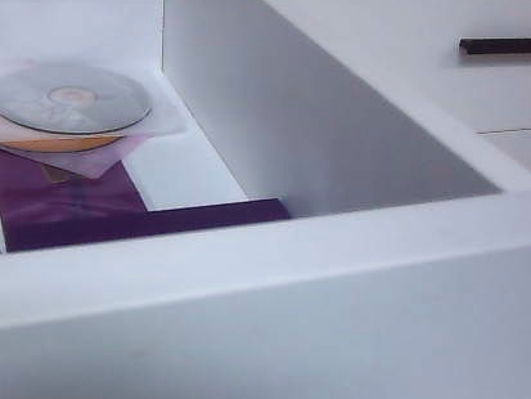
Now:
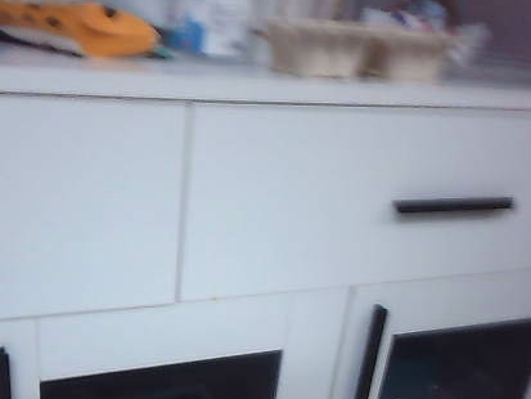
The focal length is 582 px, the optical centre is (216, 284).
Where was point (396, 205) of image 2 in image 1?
[464, 44]
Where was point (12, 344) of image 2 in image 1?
hidden
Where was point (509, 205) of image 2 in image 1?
out of view
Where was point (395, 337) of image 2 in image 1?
hidden
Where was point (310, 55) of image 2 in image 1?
out of view
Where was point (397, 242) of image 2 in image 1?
[460, 90]
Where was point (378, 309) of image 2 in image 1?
hidden
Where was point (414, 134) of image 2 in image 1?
out of view
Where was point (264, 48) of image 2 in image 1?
out of view
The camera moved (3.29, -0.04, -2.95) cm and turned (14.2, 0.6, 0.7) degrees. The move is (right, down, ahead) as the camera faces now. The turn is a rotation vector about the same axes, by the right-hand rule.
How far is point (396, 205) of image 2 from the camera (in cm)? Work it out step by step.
In image 1: (464, 44)
Lens distortion: small
Corrected for the turn = (464, 44) rotated by (-14.2, -0.6, -0.7) degrees = (439, 198)
Parallax in x = 439 - 396 = 43 px
Pixels from centre = 439 - 216 = 223 px
Depth = (focal length × move right - pixels from centre × move ahead) / parallax = (582 × 3.29 - 223 × (-2.95)) / 43 = (1914.78 - (-657.85)) / 43 = 2572.63 / 43 = 59.8 cm
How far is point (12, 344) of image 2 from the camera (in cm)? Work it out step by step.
In image 1: hidden, so can't triangulate
Depth ≈ 53.4 cm
